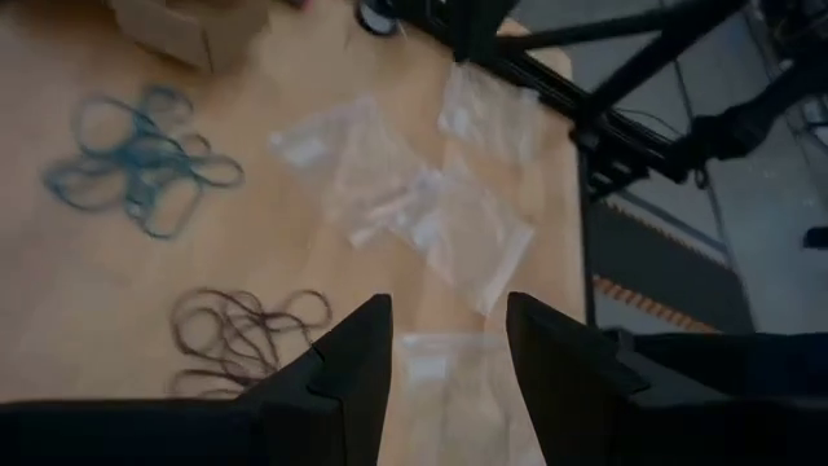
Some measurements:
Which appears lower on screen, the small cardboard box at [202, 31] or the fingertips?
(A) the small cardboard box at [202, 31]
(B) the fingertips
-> (B)
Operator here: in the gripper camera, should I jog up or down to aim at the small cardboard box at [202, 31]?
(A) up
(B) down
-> (A)
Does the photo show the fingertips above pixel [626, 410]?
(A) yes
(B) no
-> (A)
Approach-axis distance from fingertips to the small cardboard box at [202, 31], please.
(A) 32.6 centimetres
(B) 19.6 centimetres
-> (A)
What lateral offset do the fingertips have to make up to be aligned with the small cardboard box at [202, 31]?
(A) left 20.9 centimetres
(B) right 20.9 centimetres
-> (A)
